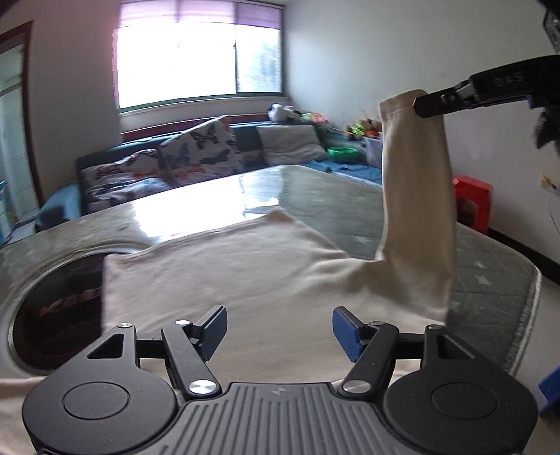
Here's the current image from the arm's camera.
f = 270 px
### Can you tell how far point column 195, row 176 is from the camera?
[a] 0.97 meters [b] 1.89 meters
[b] 1.89 meters

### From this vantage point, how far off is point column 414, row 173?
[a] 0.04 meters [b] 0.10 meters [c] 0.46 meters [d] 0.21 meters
[d] 0.21 meters

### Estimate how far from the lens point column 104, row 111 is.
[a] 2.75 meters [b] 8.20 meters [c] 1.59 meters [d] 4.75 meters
[c] 1.59 meters

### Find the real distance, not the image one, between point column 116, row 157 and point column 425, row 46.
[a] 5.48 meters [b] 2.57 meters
[b] 2.57 meters

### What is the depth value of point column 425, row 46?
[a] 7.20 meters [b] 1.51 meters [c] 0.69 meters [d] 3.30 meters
[b] 1.51 meters

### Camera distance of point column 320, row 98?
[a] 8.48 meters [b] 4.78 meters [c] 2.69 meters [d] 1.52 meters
[c] 2.69 meters

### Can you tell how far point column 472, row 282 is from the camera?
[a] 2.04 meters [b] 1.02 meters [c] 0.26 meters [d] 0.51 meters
[c] 0.26 meters

